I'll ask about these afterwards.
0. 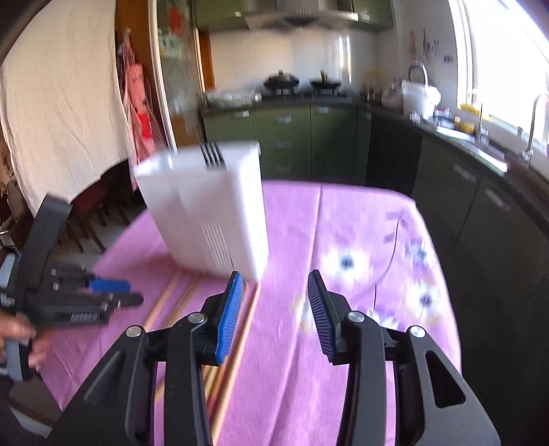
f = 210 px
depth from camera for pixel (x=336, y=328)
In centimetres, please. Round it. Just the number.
7
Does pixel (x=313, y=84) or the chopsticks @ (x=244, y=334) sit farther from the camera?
pixel (x=313, y=84)
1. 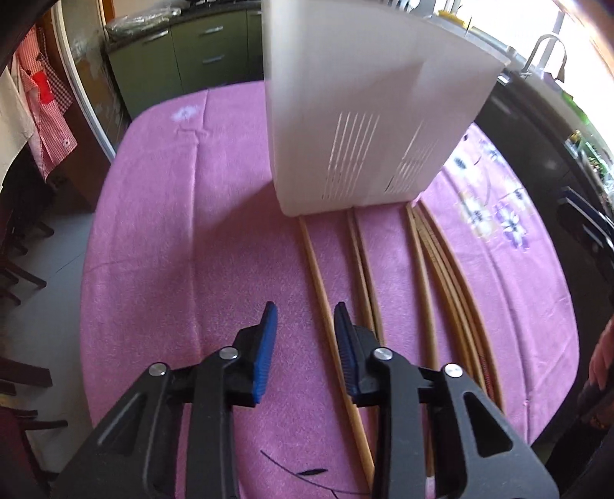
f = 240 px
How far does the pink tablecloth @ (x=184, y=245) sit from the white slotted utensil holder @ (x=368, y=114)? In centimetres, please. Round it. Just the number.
16
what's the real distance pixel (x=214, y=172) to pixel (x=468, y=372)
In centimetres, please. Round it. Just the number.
28
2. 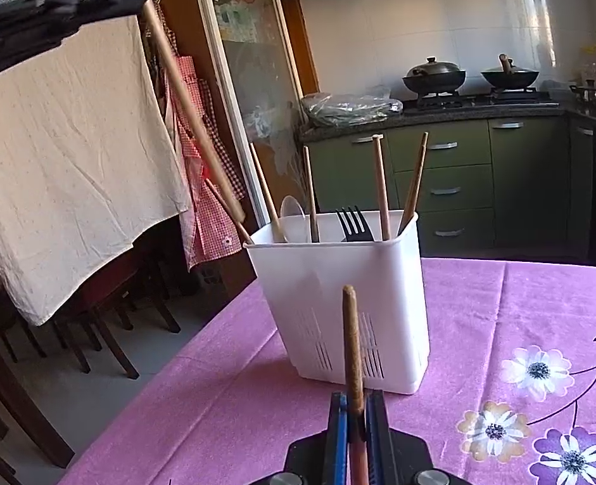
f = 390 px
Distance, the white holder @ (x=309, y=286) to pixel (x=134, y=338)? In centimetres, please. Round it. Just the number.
214
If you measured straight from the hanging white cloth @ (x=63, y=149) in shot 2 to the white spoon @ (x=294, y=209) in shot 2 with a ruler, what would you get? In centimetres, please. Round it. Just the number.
93
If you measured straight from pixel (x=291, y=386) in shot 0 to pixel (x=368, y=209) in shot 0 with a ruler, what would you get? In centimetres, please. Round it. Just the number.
33
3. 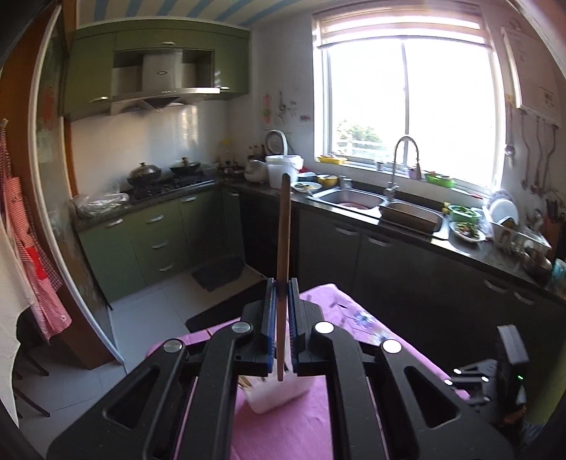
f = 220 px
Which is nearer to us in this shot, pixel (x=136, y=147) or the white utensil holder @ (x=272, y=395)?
white utensil holder @ (x=272, y=395)
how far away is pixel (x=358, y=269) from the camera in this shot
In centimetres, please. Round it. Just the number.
106
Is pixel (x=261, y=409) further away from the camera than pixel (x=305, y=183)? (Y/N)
N
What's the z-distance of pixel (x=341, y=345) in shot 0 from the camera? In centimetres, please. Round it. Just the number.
6
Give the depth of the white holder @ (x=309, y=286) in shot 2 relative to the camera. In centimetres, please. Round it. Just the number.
32
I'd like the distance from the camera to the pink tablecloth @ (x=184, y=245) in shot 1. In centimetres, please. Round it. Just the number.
17
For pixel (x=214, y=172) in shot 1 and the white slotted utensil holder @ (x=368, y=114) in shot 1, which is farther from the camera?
pixel (x=214, y=172) in shot 1
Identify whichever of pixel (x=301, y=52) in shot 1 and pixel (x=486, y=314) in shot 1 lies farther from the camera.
pixel (x=486, y=314) in shot 1
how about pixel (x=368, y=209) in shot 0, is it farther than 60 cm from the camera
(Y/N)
N
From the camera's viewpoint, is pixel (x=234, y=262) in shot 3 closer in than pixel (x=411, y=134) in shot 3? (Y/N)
N
